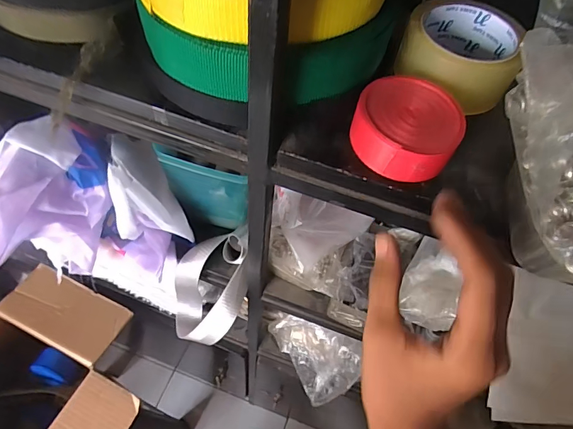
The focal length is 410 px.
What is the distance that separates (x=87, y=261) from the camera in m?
0.52

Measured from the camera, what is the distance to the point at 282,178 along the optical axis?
1.065 ft

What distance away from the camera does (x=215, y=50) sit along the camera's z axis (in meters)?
0.26

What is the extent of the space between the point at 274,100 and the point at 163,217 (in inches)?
10.39

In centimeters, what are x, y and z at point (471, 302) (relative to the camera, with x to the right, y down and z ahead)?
(9.5, 4.5, 20.8)

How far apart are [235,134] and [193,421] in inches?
47.94

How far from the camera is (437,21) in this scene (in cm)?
36.2

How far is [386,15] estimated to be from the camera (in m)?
0.30

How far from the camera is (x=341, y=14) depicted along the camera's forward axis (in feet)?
0.85

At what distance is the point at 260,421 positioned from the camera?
1271 millimetres

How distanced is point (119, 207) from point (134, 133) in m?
0.16

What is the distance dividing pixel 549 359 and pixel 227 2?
0.40m

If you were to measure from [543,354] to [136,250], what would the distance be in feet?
1.52

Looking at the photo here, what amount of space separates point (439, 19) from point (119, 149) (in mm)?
388

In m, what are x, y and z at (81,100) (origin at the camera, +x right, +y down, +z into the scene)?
(-0.171, -0.095, 0.340)

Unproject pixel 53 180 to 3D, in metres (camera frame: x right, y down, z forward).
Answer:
(-0.275, -0.040, 0.480)

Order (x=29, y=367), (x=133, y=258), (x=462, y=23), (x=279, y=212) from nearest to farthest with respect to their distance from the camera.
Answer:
(x=462, y=23) < (x=279, y=212) < (x=133, y=258) < (x=29, y=367)

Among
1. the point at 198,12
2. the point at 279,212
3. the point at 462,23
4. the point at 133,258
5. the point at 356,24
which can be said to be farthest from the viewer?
the point at 133,258

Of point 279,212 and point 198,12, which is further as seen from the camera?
point 279,212

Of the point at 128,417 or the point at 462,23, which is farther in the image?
the point at 128,417

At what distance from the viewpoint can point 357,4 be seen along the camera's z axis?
263 mm

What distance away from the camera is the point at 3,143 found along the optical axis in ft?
1.64

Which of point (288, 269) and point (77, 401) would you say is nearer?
point (288, 269)
